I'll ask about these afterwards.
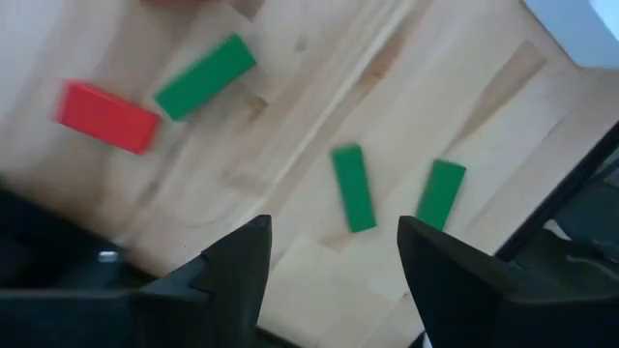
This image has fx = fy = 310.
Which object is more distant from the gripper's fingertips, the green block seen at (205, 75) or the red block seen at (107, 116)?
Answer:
the red block
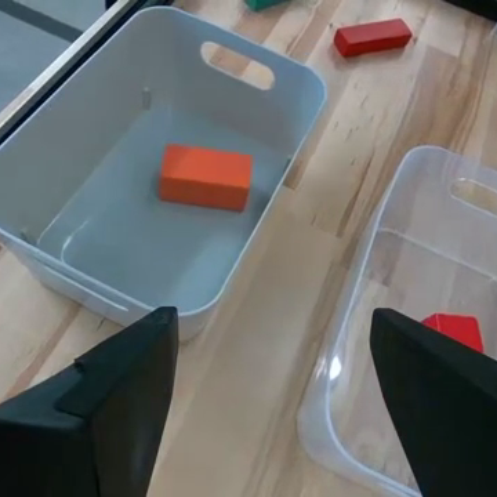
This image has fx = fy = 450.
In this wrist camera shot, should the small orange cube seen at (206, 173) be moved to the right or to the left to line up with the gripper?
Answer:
right
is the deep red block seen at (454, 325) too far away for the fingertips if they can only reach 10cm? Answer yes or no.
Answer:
yes
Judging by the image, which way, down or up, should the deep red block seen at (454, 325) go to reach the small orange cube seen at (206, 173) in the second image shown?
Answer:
up
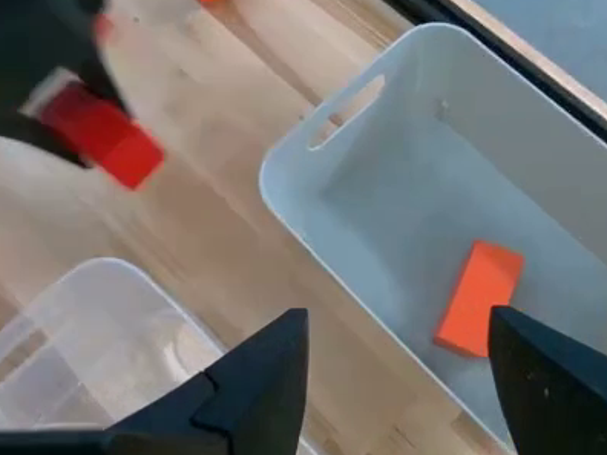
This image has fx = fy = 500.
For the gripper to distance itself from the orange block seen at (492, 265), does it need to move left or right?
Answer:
left
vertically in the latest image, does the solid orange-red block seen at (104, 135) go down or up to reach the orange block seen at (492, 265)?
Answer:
down
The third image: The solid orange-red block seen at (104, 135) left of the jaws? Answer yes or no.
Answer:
yes
